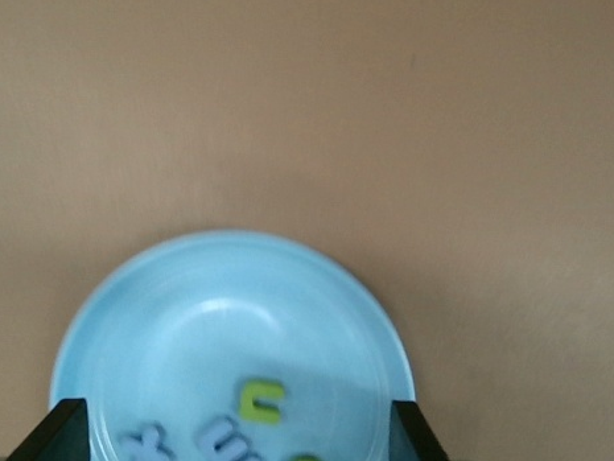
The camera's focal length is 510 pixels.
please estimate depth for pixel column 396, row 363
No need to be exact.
28cm
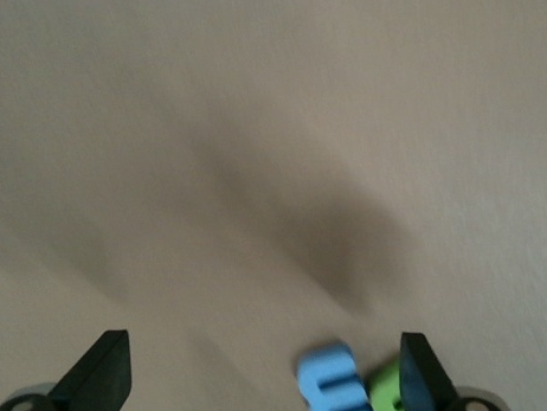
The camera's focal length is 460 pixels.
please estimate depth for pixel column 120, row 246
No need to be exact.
18cm
